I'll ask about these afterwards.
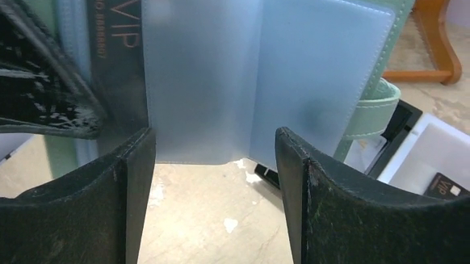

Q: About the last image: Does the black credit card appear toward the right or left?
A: left
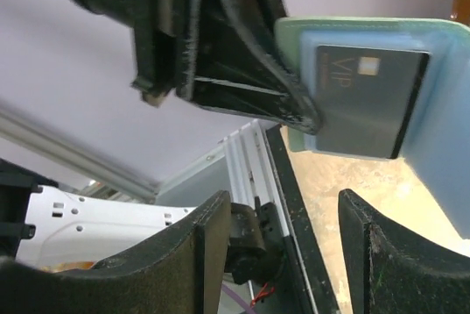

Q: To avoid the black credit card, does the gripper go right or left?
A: left
